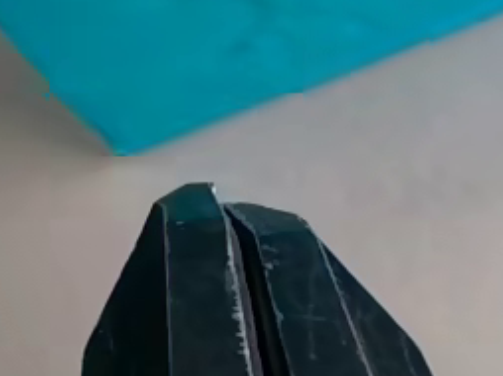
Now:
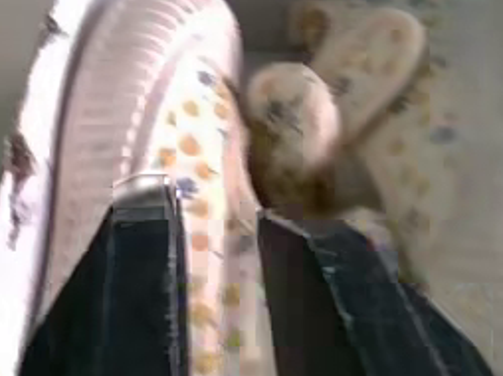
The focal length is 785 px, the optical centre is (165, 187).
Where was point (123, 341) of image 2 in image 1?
on the gripper
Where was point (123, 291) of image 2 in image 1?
on the gripper
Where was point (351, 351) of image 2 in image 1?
on the gripper
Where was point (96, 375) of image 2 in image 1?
on the gripper
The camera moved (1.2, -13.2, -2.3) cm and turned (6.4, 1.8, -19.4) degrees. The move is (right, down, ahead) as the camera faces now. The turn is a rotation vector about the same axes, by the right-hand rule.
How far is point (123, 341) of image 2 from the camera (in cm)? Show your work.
Match in image 1: it moves with the camera, so can't triangulate
Depth ≈ 6.9 cm
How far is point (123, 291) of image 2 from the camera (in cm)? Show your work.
Match in image 1: it moves with the camera, so can't triangulate
Depth ≈ 7.4 cm
